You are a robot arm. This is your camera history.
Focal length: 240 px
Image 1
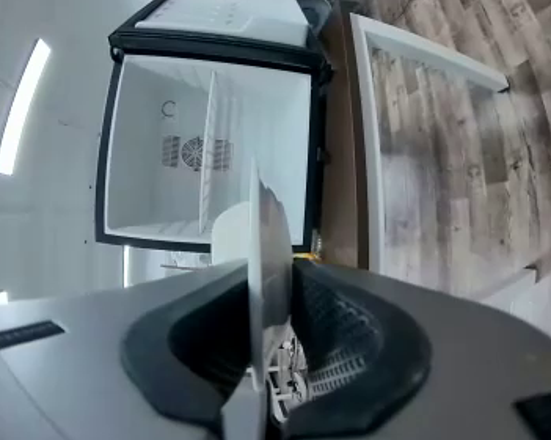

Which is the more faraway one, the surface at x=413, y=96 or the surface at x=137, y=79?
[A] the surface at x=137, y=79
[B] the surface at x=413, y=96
B
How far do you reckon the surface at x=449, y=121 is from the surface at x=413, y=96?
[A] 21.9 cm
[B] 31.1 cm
B
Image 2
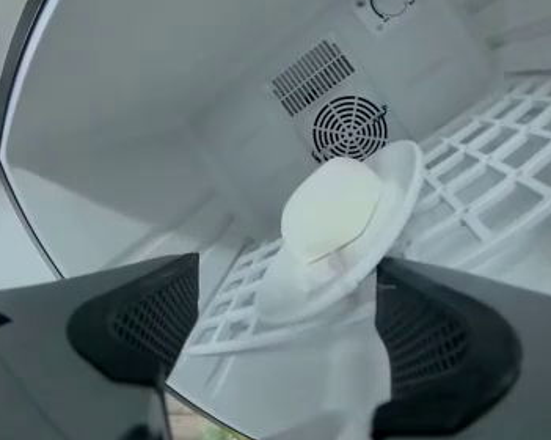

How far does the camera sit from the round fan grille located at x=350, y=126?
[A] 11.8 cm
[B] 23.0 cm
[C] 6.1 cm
B
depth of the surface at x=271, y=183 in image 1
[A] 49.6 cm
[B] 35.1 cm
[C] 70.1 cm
C
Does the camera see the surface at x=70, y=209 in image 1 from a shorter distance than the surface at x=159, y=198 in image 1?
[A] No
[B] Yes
A
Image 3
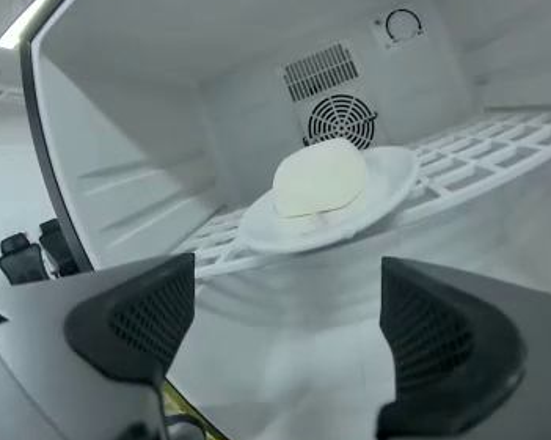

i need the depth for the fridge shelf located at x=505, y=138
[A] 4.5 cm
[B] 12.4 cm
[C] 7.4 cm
B
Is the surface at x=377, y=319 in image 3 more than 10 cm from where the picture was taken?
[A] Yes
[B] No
A
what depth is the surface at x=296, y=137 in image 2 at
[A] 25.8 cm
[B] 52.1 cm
A
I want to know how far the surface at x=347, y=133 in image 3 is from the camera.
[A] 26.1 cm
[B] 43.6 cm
A
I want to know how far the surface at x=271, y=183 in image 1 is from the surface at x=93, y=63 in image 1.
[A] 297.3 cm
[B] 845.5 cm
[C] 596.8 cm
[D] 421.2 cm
D
